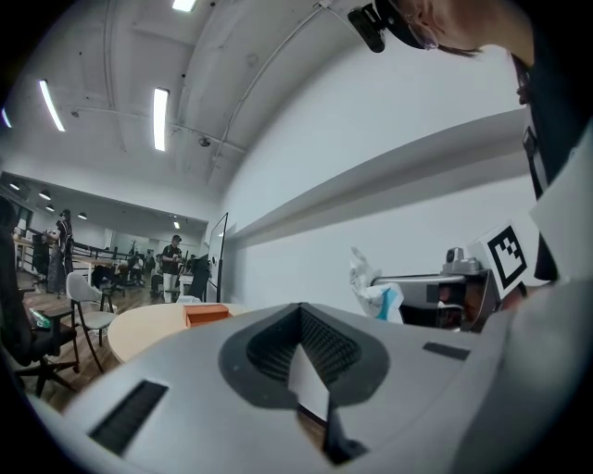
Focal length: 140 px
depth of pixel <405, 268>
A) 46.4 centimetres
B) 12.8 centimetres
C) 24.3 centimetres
A)
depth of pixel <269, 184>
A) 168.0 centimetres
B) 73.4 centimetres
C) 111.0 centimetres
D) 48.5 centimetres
C)
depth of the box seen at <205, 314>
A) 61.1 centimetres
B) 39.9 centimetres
A)
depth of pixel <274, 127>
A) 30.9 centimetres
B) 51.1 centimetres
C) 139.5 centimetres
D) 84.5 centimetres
C)
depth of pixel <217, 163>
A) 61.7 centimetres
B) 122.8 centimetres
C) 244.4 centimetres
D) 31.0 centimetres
C)
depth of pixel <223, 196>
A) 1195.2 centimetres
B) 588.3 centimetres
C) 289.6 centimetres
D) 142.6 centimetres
C)
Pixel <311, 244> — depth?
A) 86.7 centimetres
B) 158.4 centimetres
A)
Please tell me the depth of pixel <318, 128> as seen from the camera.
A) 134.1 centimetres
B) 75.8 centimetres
B)
